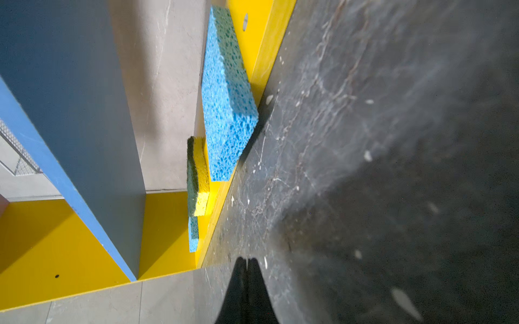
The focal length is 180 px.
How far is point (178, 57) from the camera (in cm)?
43.6
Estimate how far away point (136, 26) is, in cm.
37.4
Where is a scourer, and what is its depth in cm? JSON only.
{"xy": [197, 166], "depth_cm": 26.1}
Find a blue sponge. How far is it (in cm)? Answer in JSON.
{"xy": [228, 100], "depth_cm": 10.7}
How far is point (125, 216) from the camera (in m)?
0.291
